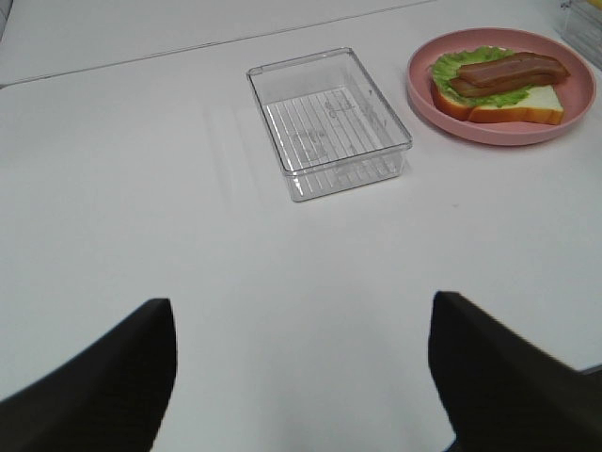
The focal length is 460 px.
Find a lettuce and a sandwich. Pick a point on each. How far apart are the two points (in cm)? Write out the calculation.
Lettuce: at (446, 66), depth ≈ 56.9 cm
Sandwich: at (487, 84), depth ≈ 52.7 cm
Gap across the image ≈ 4.7 cm
Depth gap = 56.9 - 52.7 = 4.2 cm
Distance = sqrt(gap across the image^2 + depth gap^2) = sqrt(4.7^2 + 4.2^2) = 6.3 cm
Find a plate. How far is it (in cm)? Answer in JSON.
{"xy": [576, 91], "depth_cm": 54.2}
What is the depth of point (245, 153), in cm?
53.2
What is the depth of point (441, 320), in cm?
11.1
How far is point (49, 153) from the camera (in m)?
0.550
